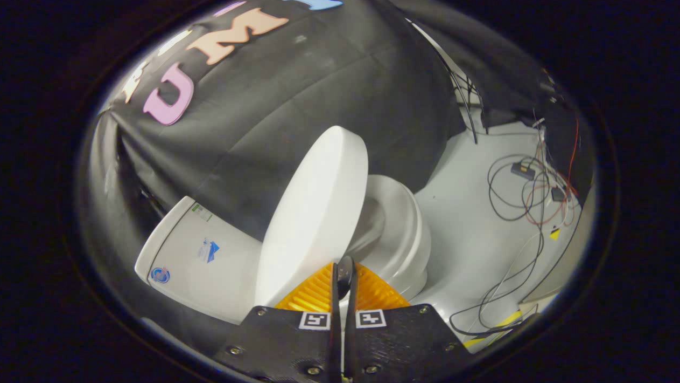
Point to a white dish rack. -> The camera can't see the white dish rack from here.
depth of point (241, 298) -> The camera is 29.8 centimeters from point (241, 298).
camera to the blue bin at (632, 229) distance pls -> I can't tell, because I don't see any blue bin.
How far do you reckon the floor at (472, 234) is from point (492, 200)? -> About 16.8 centimeters.
